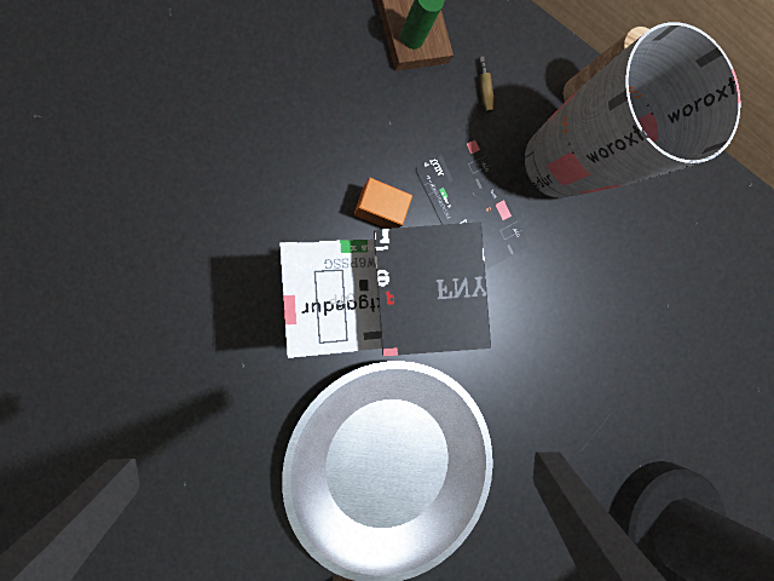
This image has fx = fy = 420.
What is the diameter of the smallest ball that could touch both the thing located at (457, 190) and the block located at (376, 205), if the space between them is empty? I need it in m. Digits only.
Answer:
0.02
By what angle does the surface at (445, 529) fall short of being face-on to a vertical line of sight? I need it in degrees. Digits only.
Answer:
30
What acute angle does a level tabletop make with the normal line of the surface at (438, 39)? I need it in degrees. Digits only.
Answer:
90
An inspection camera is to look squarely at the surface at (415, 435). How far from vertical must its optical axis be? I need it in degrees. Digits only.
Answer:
0
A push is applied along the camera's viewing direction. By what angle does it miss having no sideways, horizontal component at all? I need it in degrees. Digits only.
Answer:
14
